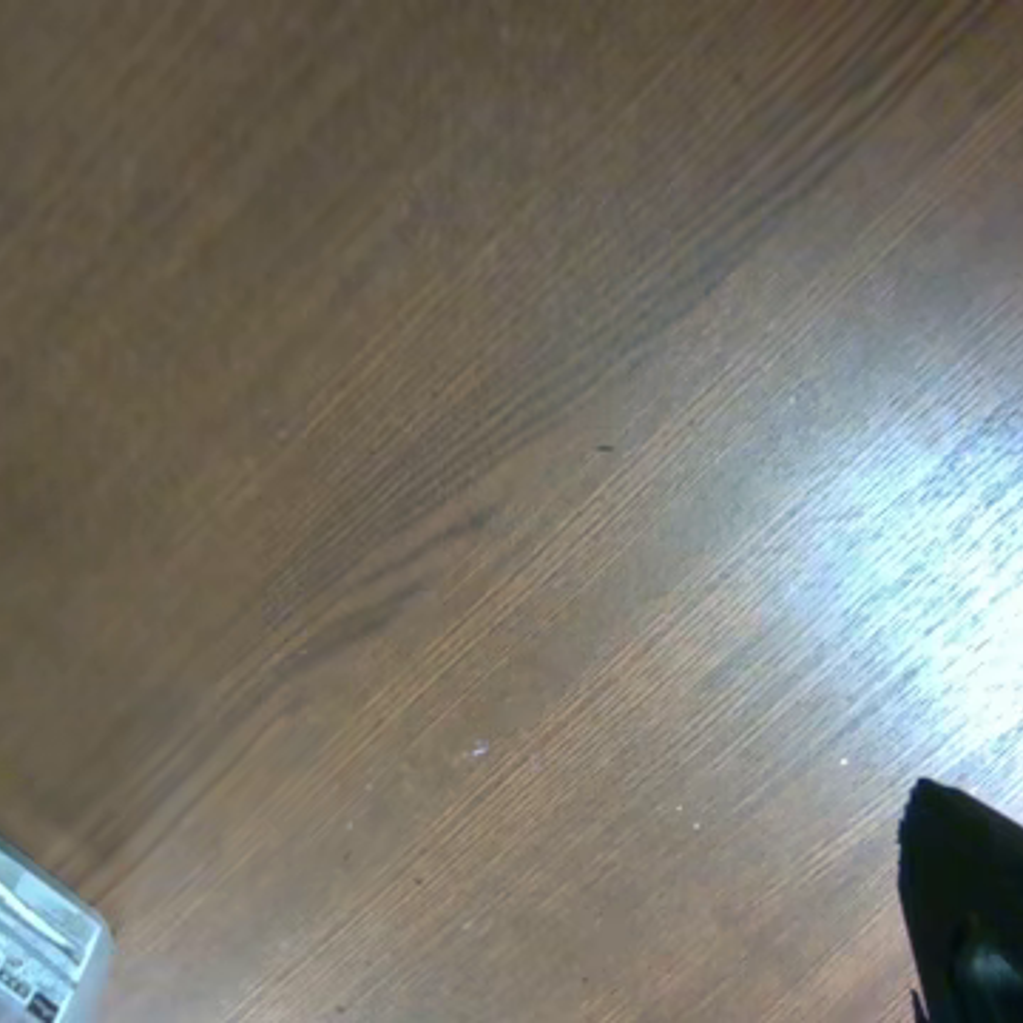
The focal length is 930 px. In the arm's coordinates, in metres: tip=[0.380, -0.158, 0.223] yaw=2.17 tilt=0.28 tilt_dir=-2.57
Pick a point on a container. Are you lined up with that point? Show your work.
Container: pixel (29, 942)
Going straight down, the gripper lands at: (388, 513)
Offset right in the picture ≈ -0.119 m
Offset up in the picture ≈ -0.139 m
Picture right, in the arm's axes = (cos(yaw), sin(yaw)) = (cos(2.17), sin(2.17)) = (-0.564, 0.826)
Picture up, in the arm's axes = (-sin(yaw), cos(yaw)) = (-0.826, -0.564)
Move = offset right × picture right + offset up × picture up = -0.119 × (-0.564, 0.826) + (-0.139) × (-0.826, -0.564) = (0.182, -0.020) m
Target = tip + move = (0.380, -0.158) + (0.182, -0.020) = (0.562, -0.178) m
Length of the move = √(0.182² + (-0.020)²) = 0.183 m
Lined up (within 0.02 m)? 0.183 ≥ 0.02, so no
